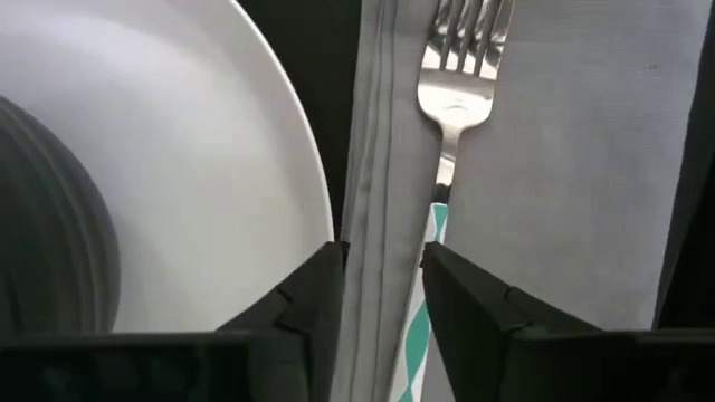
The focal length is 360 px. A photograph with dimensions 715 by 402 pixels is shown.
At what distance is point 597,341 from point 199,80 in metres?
0.152

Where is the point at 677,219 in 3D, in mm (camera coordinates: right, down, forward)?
(122, 8, 136)

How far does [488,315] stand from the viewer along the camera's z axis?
6.4 centimetres

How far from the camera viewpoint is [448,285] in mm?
83

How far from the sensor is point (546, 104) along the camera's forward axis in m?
0.136

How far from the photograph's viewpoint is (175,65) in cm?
14.6

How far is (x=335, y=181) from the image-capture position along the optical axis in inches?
5.77

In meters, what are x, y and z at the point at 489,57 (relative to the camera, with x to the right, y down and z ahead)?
(0.050, -0.053, 0.135)

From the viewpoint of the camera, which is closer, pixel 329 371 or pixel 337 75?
pixel 329 371

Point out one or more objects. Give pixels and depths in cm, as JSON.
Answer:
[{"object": "fork", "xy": [460, 77], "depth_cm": 13.7}]

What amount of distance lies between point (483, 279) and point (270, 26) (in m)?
0.123

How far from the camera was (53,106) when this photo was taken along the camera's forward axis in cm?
15.5

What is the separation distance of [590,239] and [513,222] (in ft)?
0.100

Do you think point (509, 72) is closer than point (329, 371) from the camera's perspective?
No

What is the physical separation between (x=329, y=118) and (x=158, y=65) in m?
0.074

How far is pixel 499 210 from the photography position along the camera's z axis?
0.142 m

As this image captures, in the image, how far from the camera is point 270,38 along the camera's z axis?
142 mm
